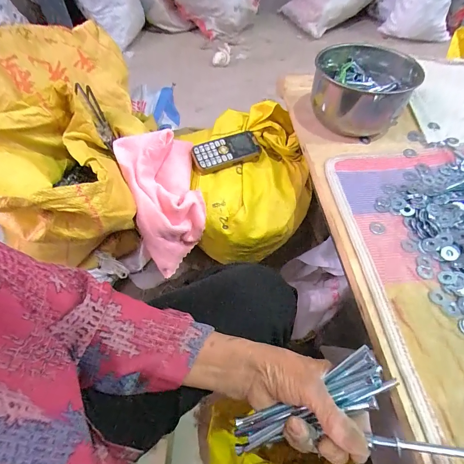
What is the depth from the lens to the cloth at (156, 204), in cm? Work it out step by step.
Edge pixels: (123, 136), (168, 278)
Real span across the line of sight ≈ 26.3 cm
Apparent span = √((168 − 123)² + (278 − 136)²) = 149 px
Focal length ≈ 290 px
Distance = focal length × real span / apparent span = 290 × 26.3 / 149 = 51.2 cm
